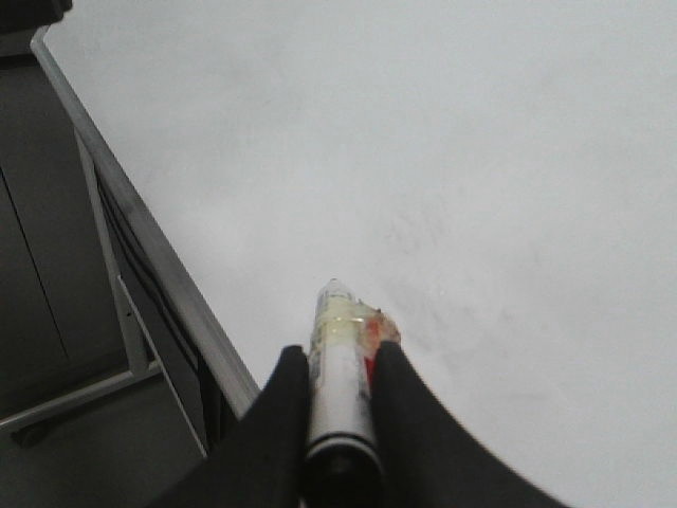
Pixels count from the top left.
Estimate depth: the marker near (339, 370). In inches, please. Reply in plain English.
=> It's about 4.2 inches away.
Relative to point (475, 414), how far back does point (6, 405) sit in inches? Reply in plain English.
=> Around 35.6 inches, I think.
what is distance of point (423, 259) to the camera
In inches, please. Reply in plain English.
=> It's roughly 10.3 inches from the lens.
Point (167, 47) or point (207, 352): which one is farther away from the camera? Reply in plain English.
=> Point (167, 47) is deeper.
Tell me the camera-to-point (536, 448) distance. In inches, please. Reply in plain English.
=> Close to 8.2 inches.
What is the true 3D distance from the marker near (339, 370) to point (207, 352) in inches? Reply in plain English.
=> About 9.3 inches, straight-line.
